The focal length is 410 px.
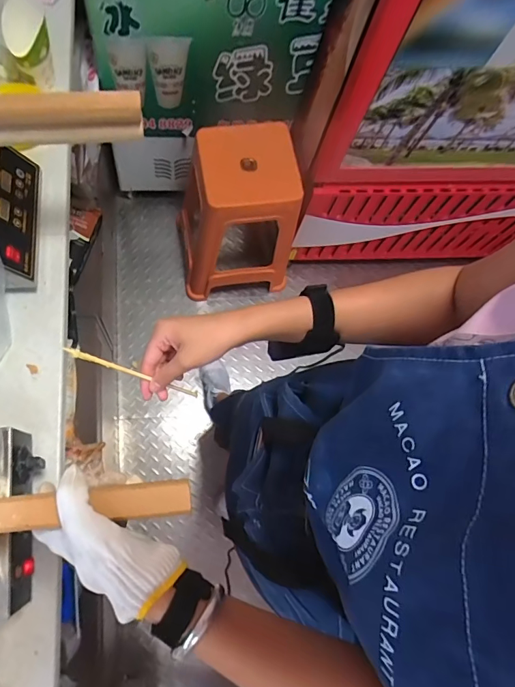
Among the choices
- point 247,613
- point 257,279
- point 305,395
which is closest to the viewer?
point 247,613

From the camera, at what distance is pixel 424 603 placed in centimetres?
22.8

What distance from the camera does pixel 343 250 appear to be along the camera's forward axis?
61.74 inches

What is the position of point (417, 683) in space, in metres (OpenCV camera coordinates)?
(0.085, 0.188, 0.229)

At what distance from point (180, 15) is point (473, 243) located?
1162 mm

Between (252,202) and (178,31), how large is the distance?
0.44m

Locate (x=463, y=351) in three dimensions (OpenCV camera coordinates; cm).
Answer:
(12.0, 0.7, 27.3)

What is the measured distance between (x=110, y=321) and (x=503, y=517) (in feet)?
4.40

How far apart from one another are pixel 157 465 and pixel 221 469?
0.21 meters

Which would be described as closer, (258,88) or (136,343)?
(258,88)

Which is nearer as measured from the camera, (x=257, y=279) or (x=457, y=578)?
(x=457, y=578)

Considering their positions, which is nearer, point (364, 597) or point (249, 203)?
point (364, 597)

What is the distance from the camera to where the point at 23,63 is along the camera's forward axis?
71.5 centimetres

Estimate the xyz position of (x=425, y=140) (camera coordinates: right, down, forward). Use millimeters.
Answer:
(394, -493, 1152)

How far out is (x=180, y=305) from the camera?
1.51 meters

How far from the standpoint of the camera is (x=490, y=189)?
4.403 ft

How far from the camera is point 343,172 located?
4.054 ft

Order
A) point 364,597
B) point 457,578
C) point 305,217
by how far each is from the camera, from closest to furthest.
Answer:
1. point 457,578
2. point 364,597
3. point 305,217

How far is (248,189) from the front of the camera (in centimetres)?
117.4

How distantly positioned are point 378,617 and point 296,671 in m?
0.13

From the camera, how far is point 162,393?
43.3cm

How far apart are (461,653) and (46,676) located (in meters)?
0.53

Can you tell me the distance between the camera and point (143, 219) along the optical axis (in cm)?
162.0
